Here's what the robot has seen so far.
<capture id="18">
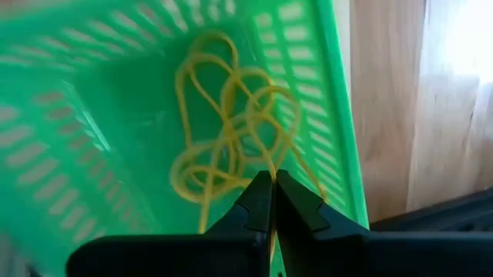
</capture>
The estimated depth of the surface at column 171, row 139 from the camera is 0.13 metres.
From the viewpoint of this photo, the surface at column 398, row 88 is 0.15 metres away.
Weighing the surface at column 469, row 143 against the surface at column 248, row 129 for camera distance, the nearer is the surface at column 248, row 129.
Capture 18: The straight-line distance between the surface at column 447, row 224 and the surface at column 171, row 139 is 0.19 metres.
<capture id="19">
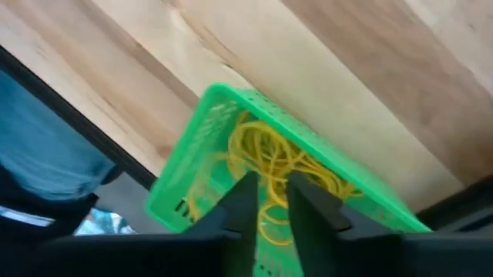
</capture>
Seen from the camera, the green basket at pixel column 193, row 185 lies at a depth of 0.20 metres.
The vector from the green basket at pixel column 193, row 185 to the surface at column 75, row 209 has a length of 0.51 metres.
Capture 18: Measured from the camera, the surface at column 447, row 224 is 0.17 metres away.
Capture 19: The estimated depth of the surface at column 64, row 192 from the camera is 0.49 metres.
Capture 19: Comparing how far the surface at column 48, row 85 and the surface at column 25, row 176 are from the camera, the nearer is the surface at column 48, row 85.
